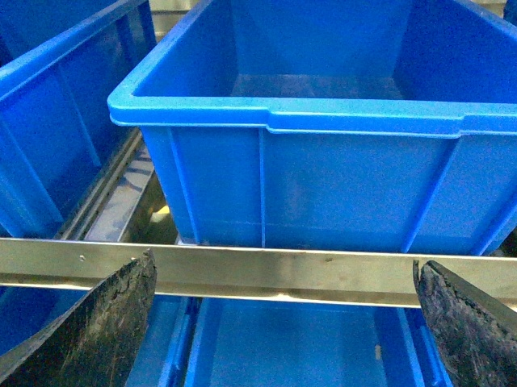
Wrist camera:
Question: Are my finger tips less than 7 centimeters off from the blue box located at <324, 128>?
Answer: No

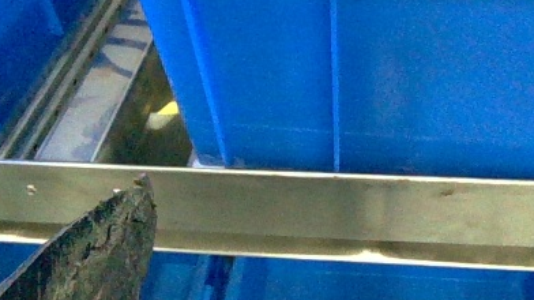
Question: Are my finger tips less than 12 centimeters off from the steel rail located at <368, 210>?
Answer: No

